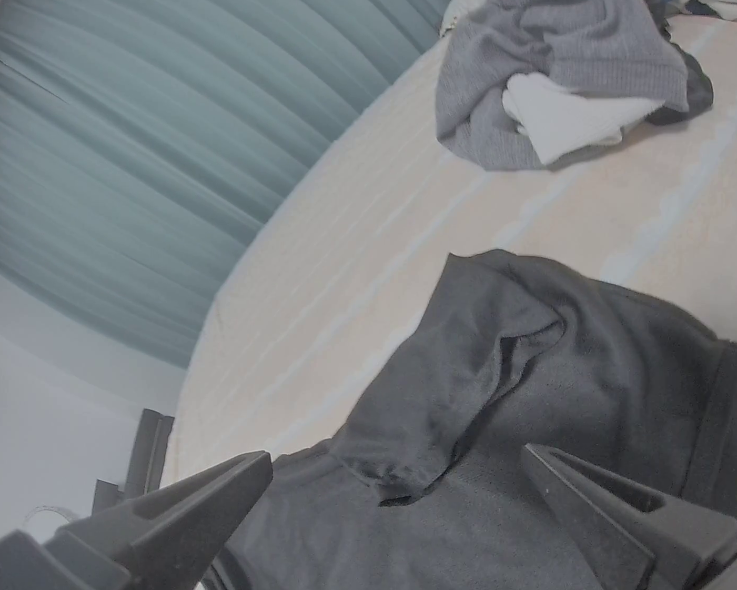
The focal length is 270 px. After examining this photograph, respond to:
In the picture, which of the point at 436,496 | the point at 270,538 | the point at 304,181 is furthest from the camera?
the point at 304,181

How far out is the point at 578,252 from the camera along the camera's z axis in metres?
0.131

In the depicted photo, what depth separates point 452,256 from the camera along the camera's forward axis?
0.620 ft

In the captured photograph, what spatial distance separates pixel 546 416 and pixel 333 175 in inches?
27.08

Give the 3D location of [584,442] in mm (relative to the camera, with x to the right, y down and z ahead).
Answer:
(90, 61, 84)

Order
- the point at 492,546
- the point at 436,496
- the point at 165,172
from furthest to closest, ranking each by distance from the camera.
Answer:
1. the point at 165,172
2. the point at 436,496
3. the point at 492,546

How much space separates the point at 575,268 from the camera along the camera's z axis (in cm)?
12.9

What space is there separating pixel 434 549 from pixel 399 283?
0.196m

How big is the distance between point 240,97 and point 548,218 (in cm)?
143.9

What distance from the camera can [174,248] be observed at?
4.852 ft

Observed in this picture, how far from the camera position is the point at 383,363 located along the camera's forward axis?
0.677 ft

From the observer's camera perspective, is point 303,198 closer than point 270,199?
Yes

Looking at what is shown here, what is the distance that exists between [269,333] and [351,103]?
1203 millimetres

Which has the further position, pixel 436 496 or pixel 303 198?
pixel 303 198

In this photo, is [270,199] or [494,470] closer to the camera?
[494,470]

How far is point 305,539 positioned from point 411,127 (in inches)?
22.19

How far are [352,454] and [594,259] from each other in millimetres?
187

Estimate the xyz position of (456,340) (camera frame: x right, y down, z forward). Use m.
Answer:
(0.046, 0.024, 0.136)

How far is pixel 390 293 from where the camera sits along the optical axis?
24.4 centimetres

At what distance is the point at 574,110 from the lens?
0.133 metres

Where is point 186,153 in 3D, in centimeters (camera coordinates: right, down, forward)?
(-92.3, -72.0, 116.6)

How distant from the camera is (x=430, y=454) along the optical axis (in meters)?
0.119

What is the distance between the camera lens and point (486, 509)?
0.097m
